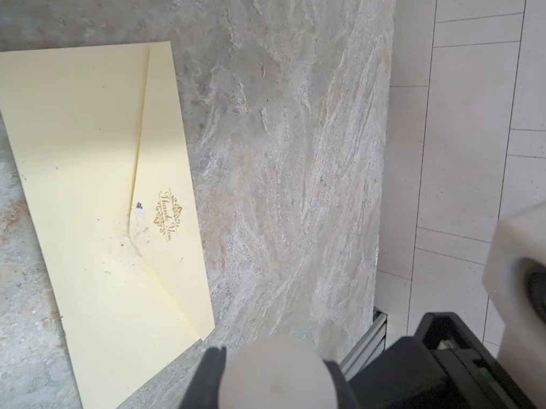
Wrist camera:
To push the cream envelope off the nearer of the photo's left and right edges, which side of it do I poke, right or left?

right

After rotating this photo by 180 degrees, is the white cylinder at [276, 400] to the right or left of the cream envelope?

left

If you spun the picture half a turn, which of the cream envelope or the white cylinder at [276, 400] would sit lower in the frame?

the cream envelope

